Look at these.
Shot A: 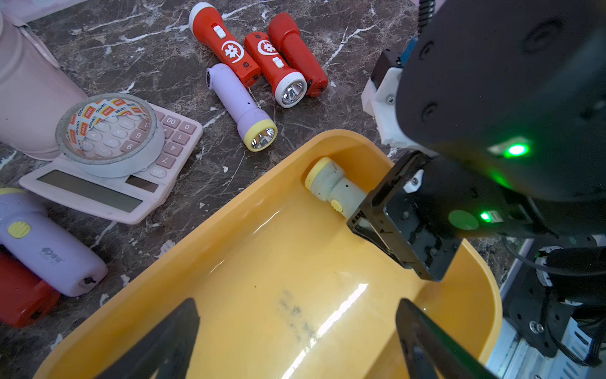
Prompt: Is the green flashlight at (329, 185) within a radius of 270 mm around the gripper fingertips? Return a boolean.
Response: True

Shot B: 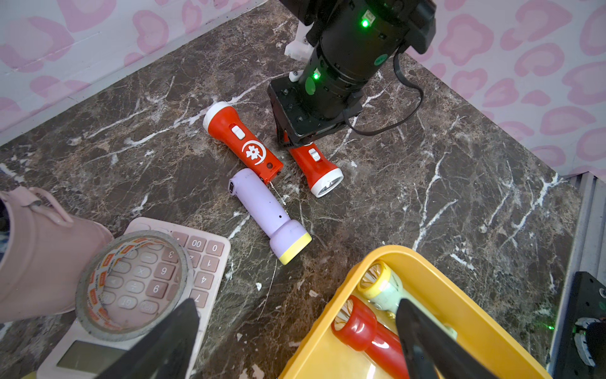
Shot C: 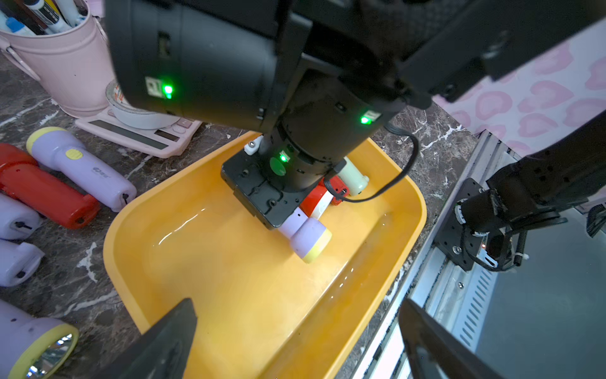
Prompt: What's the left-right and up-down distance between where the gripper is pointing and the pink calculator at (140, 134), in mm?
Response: 215 mm left / 18 mm up

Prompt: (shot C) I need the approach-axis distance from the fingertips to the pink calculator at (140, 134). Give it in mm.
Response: 230 mm

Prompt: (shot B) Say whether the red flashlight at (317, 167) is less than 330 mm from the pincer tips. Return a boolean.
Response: True

